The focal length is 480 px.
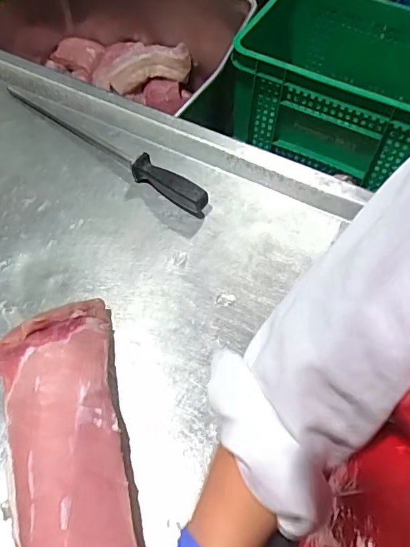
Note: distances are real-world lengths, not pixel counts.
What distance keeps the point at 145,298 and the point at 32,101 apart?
1.378 feet

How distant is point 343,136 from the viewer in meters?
1.08

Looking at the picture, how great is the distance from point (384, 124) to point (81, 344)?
80.0 cm

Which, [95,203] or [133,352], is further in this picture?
[95,203]

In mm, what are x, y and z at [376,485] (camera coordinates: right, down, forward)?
(112, 138, 314)

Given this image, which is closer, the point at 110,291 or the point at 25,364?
the point at 25,364

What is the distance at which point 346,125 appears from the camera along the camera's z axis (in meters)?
1.06

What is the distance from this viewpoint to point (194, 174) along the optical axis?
72.7 cm

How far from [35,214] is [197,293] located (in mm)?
271

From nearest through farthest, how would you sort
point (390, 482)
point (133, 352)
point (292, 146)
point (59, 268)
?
point (390, 482) < point (133, 352) < point (59, 268) < point (292, 146)

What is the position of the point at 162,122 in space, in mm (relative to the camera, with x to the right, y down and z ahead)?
(-66, -236, 749)

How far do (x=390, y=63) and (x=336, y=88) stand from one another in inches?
14.41

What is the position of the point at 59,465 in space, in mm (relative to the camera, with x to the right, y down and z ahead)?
(-138, 181, 447)

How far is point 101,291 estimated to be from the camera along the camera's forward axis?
0.62 meters

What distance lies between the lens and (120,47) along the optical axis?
1.46 meters

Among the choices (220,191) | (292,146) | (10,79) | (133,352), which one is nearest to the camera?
(133,352)

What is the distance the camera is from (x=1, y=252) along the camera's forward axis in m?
0.65

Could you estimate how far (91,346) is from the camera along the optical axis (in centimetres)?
53.3

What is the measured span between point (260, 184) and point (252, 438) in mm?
462

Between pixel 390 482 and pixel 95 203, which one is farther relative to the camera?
pixel 95 203

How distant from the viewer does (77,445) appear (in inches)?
18.09

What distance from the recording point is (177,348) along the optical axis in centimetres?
57.4

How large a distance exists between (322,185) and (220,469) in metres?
0.47
